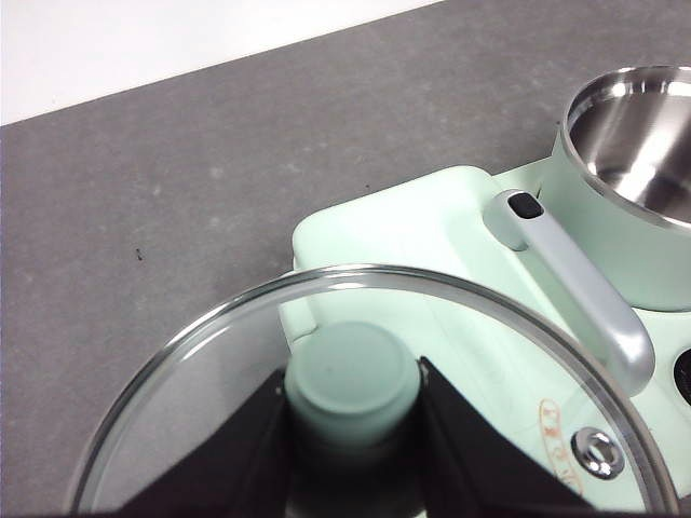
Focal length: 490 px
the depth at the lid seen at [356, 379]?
0.104 m.

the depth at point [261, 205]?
0.497 m.

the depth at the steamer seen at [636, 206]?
0.284 m.

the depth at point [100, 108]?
0.609 m.

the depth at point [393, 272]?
0.171 m.

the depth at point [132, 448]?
0.141 m.

